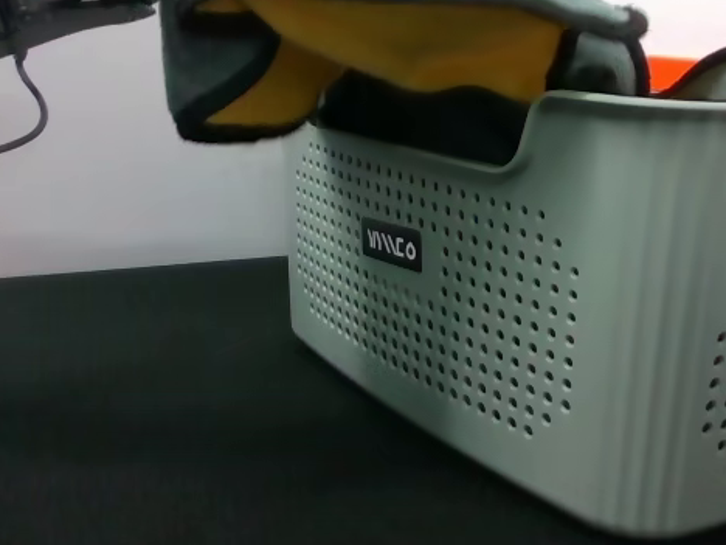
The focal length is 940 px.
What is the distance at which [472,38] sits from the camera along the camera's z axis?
367mm

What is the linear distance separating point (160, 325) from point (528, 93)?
1.212 feet

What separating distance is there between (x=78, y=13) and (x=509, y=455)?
27.9 cm

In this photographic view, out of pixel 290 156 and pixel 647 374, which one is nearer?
pixel 647 374

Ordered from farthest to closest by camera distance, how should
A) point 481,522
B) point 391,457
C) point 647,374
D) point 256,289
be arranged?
1. point 256,289
2. point 391,457
3. point 481,522
4. point 647,374

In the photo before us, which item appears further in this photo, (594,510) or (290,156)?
(290,156)

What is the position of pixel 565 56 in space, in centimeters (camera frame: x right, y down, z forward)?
(8.3, -8.8, 37.8)

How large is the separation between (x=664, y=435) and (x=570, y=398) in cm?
4.3

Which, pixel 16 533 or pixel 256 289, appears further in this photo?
pixel 256 289

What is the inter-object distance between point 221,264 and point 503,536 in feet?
1.486

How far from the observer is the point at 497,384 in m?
0.450

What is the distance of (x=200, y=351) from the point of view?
0.628 m

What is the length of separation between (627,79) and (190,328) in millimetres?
380

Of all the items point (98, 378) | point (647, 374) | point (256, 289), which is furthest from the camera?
point (256, 289)

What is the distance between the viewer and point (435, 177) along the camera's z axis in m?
0.456

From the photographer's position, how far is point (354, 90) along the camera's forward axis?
1.684 feet

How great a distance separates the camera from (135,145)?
30.27 inches

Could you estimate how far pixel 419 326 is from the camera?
494 millimetres

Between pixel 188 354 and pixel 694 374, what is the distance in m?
0.344

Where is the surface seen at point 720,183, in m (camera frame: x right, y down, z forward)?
(0.137, -0.034, 0.354)

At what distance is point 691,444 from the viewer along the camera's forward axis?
39.9cm

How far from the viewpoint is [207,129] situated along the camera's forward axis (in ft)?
1.388

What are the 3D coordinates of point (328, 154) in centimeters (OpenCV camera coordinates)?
(-2.0, -6.9, 54.7)
